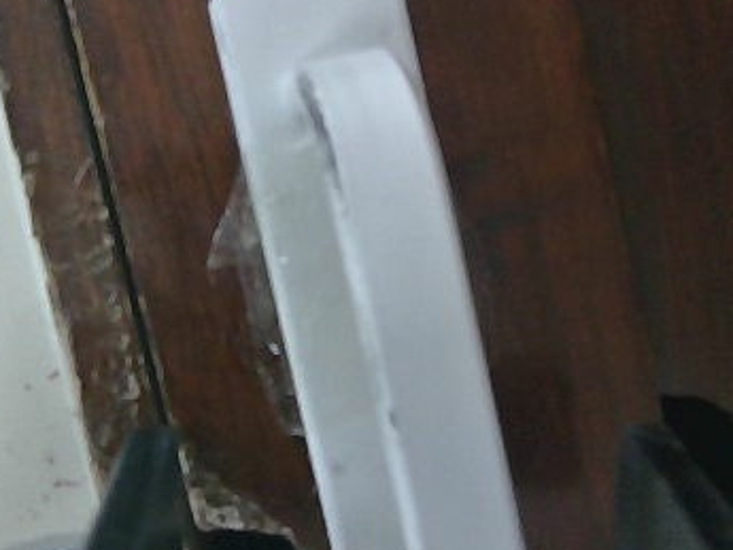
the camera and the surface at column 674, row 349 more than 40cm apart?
nope
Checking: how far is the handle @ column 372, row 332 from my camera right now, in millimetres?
around 123mm
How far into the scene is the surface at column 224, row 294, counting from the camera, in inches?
around 6in
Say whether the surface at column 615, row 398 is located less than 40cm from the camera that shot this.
yep
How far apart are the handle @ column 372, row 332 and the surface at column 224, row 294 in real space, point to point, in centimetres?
around 4cm
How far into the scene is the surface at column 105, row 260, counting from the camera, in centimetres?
around 16cm
